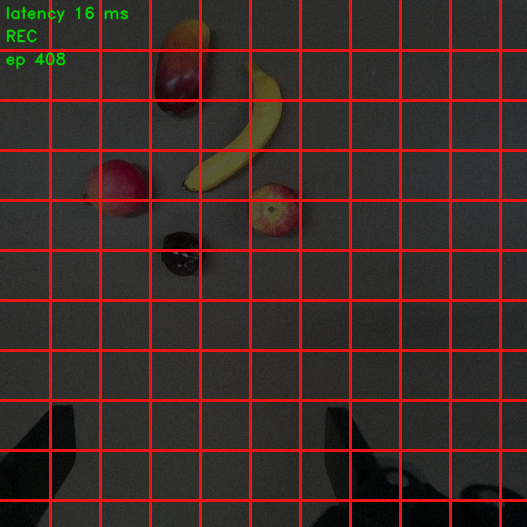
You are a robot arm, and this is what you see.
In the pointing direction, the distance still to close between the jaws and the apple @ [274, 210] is 383mm.
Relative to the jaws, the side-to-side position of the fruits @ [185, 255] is 45mm to the left.
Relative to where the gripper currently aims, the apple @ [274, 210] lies 71mm to the right and 102mm up.
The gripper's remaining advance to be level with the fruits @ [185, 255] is 407mm.
